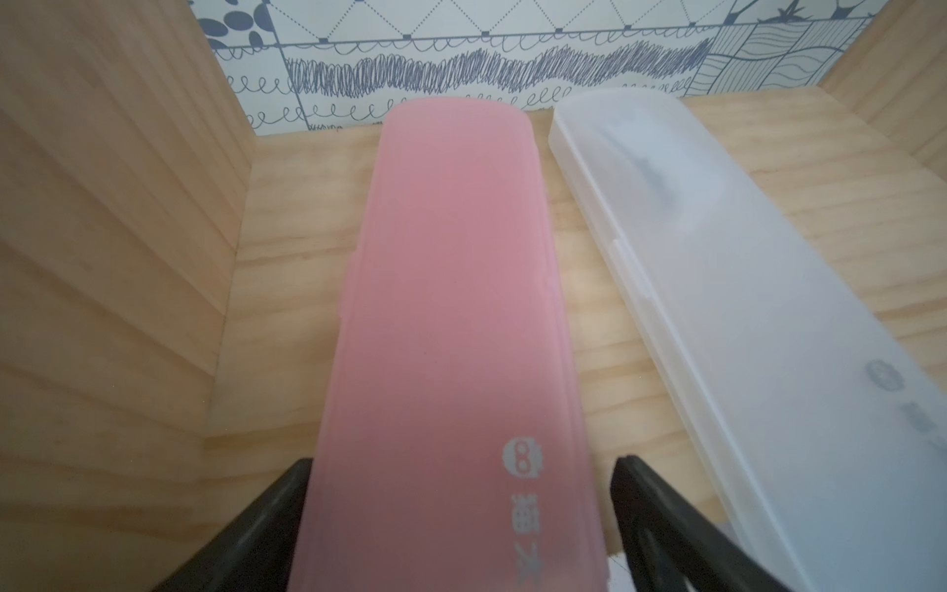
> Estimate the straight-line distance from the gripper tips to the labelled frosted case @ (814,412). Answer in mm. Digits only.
102
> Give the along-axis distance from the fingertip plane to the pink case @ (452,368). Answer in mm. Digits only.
14
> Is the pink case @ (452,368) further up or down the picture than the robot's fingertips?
up
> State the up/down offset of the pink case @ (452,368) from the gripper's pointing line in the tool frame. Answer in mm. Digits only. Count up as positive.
25
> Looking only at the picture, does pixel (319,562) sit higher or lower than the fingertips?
lower
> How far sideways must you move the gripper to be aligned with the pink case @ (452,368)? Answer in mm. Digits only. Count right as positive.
-5
